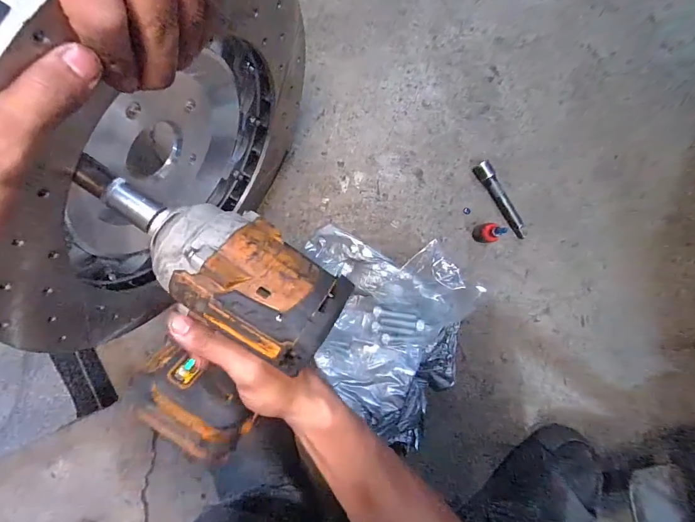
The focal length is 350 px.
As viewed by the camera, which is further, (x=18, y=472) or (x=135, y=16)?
(x=18, y=472)

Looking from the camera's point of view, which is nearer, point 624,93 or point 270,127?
point 270,127

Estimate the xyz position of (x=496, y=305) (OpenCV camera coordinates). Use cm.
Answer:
(21.6, 6.4, 51.0)

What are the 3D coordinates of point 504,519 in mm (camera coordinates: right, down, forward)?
(204, 335, 456)

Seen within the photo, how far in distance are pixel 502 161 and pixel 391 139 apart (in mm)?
161

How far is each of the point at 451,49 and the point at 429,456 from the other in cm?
58.4

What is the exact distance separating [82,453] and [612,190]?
2.829ft

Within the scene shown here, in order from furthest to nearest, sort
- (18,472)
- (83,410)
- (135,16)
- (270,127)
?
1. (18,472)
2. (83,410)
3. (270,127)
4. (135,16)

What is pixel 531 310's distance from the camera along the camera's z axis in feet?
1.656

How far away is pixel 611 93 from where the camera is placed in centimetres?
49.9

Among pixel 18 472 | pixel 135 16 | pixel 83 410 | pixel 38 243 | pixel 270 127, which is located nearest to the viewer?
pixel 135 16

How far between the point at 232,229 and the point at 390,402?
36.1 cm

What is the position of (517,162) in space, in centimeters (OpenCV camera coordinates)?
(24.1, -14.0, 49.9)

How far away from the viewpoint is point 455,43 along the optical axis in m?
0.507

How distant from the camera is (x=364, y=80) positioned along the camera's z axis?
0.515 meters

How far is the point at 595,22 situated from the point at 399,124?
306mm

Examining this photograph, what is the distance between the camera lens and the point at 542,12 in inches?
19.61

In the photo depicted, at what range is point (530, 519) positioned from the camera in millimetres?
449

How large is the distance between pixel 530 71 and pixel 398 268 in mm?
344

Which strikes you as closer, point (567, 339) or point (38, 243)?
point (38, 243)

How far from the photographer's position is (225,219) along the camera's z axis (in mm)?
209

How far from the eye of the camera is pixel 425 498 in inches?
11.58

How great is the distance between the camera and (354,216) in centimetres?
51.5
